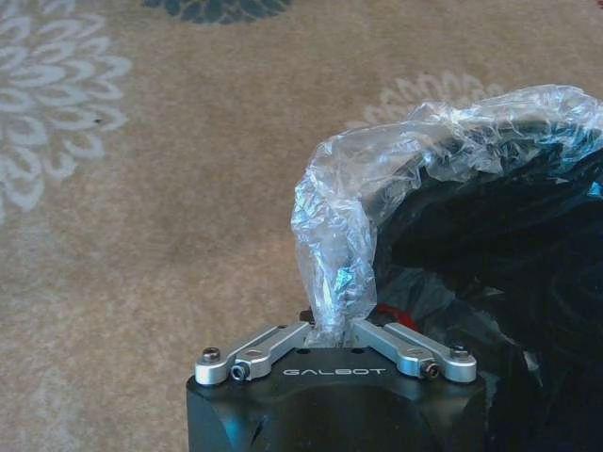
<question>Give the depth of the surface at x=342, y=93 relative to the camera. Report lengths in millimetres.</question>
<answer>594 millimetres.</answer>
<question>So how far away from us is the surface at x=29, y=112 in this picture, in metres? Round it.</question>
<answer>0.49 metres.</answer>
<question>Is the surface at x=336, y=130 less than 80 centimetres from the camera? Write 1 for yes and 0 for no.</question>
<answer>1</answer>
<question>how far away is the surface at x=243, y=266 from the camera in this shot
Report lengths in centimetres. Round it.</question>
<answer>46 centimetres.</answer>
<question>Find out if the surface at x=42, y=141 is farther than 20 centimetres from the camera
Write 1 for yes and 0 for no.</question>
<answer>1</answer>
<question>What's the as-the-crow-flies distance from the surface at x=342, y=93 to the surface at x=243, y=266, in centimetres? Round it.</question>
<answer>33 centimetres.</answer>
